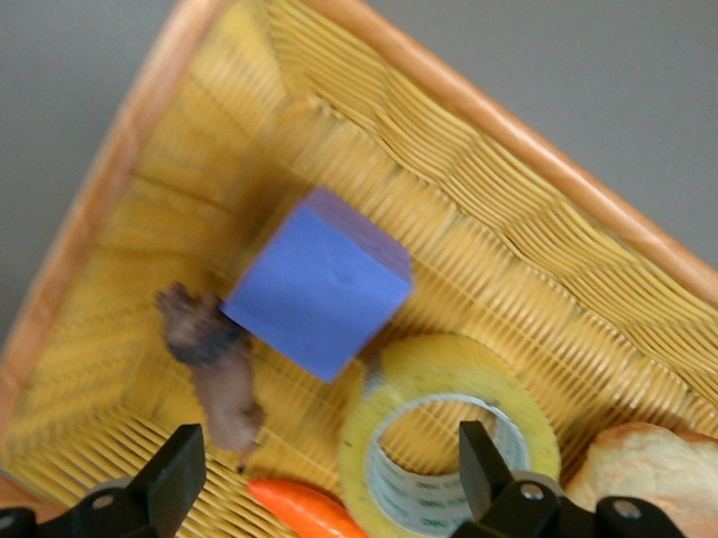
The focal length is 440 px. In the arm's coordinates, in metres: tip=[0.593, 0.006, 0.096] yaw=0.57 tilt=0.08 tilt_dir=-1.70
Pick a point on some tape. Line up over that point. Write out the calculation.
Tape: pixel (427, 383)
Where the gripper would land: (349, 344)
Error right in the image ≈ 0.041 m
Error up in the image ≈ -0.003 m
Image right, in the arm's axes = (cos(yaw), sin(yaw)) = (cos(0.57), sin(0.57)) = (0.842, 0.540)
Image up, in the arm's axes = (-sin(yaw), cos(yaw)) = (-0.540, 0.842)
Move = error right * image right + error up * image up = 0.041 * (0.842, 0.540) + (-0.003) * (-0.540, 0.842) = (0.036, 0.020) m
Target = tip + move = (0.593, 0.006) + (0.036, 0.020) = (0.629, 0.026) m
Distance to move = sqrt(0.036^2 + 0.020^2) = 0.041 m
Lined up already (within 0.02 m)? 0.041 >= 0.02, so no
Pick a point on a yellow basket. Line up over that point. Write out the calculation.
Yellow basket: pixel (260, 101)
Where the gripper would land: (349, 344)
Error right in the image ≈ -0.040 m
Error up in the image ≈ 0.132 m
Image right, in the arm's axes = (cos(yaw), sin(yaw)) = (cos(0.57), sin(0.57)) = (0.842, 0.540)
Image up, in the arm's axes = (-sin(yaw), cos(yaw)) = (-0.540, 0.842)
Move = error right * image right + error up * image up = -0.040 * (0.842, 0.540) + 0.132 * (-0.540, 0.842) = (-0.105, 0.090) m
Target = tip + move = (0.593, 0.006) + (-0.105, 0.090) = (0.488, 0.096) m
Distance to move = sqrt((-0.105)^2 + 0.090^2) = 0.138 m
Lined up already (within 0.02 m)? 0.138 >= 0.02, so no
